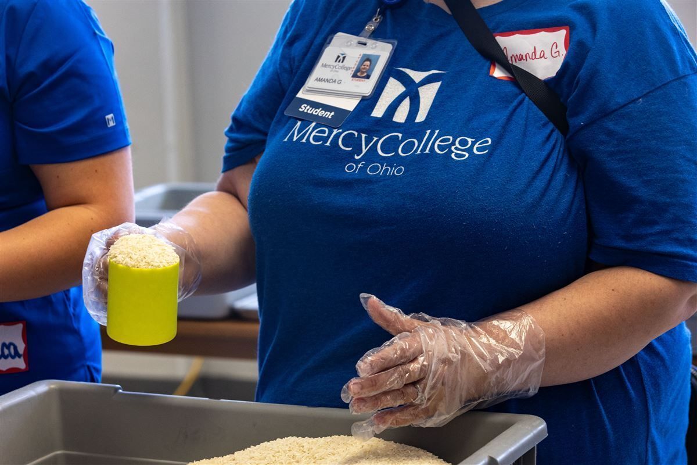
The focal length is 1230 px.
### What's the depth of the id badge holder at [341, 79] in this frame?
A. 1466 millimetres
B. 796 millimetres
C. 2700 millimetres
A.

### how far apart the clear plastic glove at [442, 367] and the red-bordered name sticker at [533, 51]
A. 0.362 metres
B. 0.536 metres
A.

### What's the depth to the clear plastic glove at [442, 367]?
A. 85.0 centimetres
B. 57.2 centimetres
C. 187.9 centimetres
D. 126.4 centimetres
D.

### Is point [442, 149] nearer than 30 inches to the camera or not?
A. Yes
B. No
B.

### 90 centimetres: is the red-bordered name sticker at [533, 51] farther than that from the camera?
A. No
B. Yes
B.

